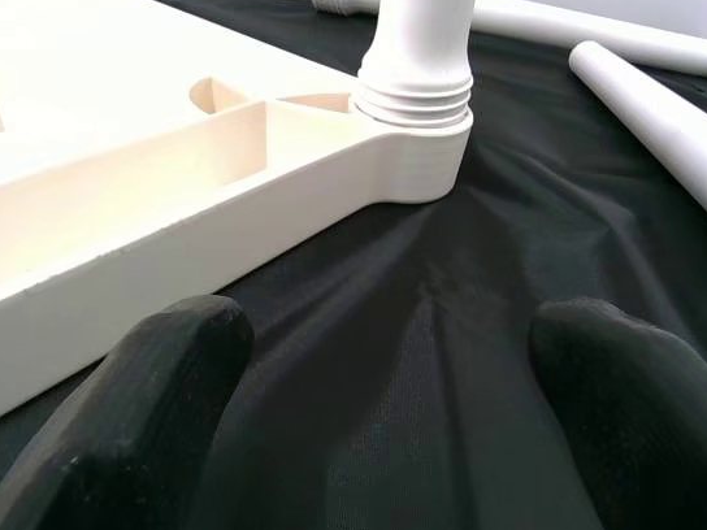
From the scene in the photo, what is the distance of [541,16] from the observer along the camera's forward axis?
469 mm

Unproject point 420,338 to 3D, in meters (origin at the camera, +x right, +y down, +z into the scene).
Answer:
(0.022, 0.024, 0.173)

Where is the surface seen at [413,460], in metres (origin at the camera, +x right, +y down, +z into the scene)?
(0.016, 0.052, 0.138)

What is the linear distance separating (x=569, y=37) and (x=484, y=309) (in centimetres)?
38.5

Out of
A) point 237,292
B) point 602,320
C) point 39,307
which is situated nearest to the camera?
point 602,320

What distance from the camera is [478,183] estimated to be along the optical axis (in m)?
0.261

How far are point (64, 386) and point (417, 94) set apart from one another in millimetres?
165

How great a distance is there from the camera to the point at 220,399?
8.7 cm

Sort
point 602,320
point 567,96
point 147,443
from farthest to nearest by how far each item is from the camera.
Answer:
1. point 567,96
2. point 602,320
3. point 147,443

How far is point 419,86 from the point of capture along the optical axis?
216 mm

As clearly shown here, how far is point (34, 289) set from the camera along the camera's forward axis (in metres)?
0.117

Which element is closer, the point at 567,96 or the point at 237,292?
the point at 237,292

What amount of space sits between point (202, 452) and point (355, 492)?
63 millimetres

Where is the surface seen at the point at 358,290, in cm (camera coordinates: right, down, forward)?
(0.2, 0.9, 18.9)

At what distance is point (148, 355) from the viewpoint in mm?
71

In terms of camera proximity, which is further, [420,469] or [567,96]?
[567,96]

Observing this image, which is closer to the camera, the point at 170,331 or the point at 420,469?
the point at 170,331

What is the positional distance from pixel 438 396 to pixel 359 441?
1.13 inches

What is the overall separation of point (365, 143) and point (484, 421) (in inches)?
4.33

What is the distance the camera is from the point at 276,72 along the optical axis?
9.61 inches

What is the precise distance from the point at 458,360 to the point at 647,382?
0.326ft

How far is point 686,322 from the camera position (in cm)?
18.6

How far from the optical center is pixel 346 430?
0.143 meters
